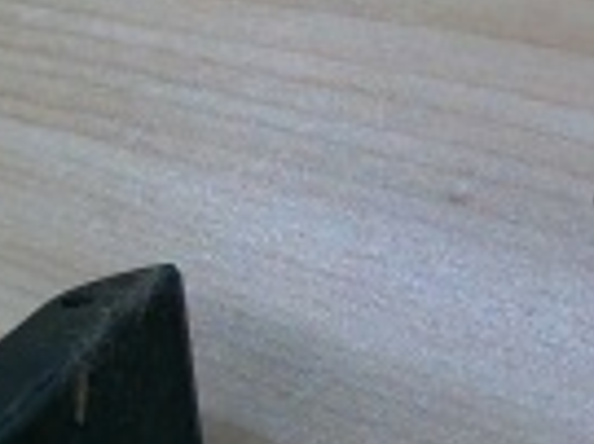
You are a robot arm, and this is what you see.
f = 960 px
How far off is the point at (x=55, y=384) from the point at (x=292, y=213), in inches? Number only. 2.0
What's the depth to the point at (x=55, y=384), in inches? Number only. 2.8
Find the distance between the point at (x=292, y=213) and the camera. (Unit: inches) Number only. 4.6
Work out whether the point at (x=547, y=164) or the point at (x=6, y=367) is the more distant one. point at (x=547, y=164)
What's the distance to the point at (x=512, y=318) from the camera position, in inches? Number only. 4.1
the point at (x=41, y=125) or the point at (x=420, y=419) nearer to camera point at (x=420, y=419)
